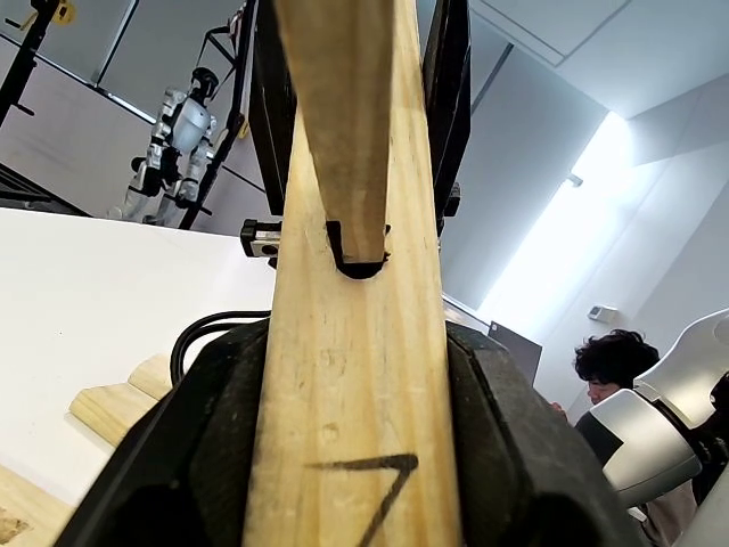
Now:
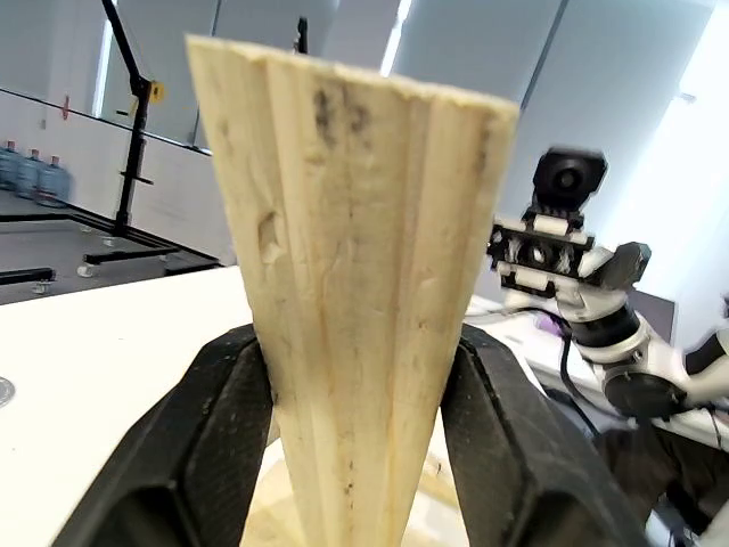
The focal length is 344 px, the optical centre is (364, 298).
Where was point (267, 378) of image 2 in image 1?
on the gripper
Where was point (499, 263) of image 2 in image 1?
hidden
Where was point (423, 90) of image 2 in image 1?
moved
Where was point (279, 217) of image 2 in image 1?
moved
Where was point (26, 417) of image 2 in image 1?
out of view
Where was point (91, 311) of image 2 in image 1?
out of view
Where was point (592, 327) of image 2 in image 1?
hidden
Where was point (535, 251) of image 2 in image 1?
hidden
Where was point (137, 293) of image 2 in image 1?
out of view
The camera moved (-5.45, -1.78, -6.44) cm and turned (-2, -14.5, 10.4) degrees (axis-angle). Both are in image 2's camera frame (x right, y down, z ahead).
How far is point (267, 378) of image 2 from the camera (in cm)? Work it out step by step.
Same point in image 1: it moves with the camera, so can't triangulate
Depth: about 8.0 cm
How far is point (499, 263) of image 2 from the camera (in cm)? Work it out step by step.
Same point in image 1: hidden, so can't triangulate
Depth: about 26.8 cm
